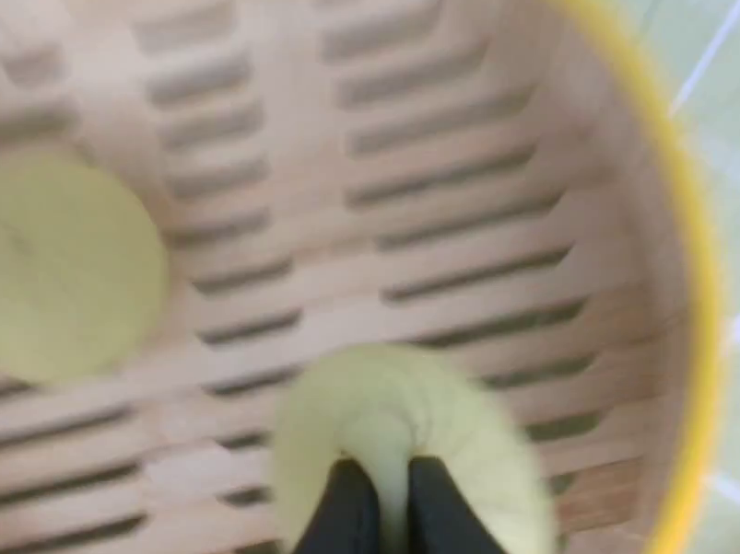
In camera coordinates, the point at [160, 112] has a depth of 22.8 centimeters.
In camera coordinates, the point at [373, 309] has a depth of 22.0 centimeters.
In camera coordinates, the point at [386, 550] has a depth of 10.0 centimeters.
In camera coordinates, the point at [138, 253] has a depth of 22.6 centimeters.
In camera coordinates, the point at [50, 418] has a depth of 22.3 centimeters.
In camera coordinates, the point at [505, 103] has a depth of 22.2 centimeters.
